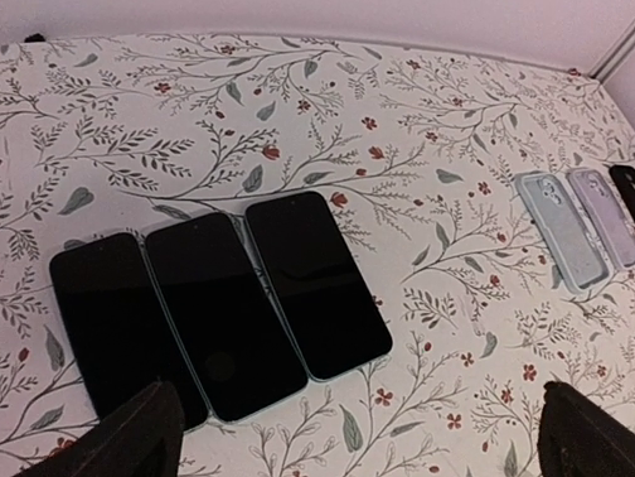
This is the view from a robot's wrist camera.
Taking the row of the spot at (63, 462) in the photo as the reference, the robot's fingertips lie above it.
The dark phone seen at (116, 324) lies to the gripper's left.
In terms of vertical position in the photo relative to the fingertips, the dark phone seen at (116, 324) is further up.
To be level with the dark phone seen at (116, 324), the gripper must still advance 120 mm.
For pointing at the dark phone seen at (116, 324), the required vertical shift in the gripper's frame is down.
